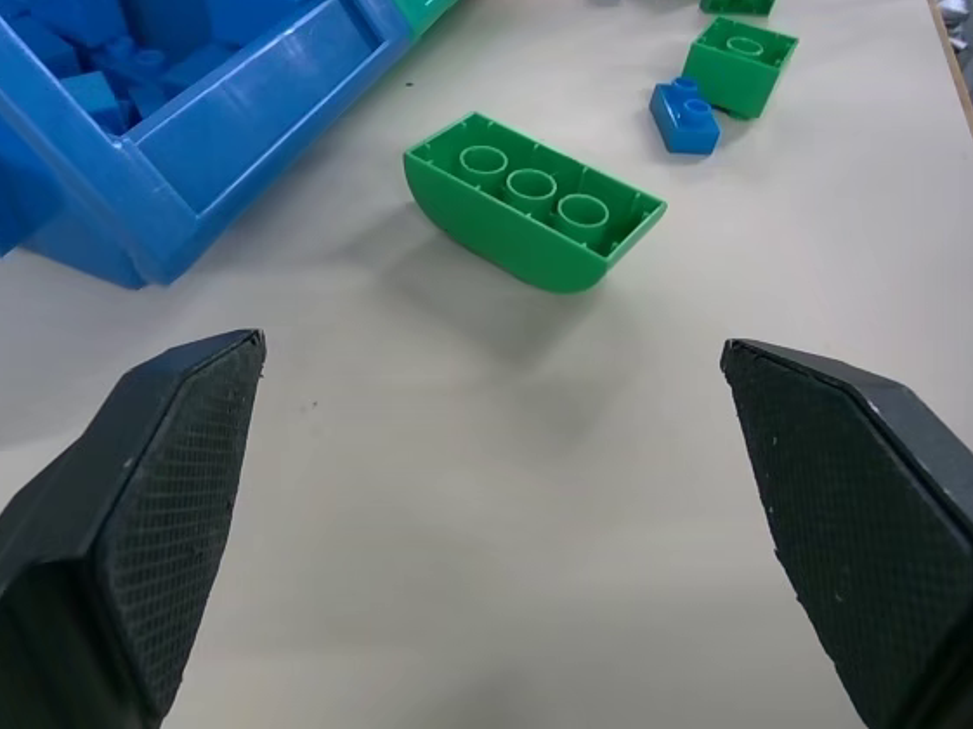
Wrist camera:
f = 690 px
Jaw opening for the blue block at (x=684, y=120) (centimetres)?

1.8 centimetres.

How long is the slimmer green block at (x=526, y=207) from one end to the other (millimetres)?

63 millimetres.

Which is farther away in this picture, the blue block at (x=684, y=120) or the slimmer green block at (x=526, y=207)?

The blue block.

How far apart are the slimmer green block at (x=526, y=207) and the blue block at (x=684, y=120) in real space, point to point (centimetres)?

9.2 centimetres.

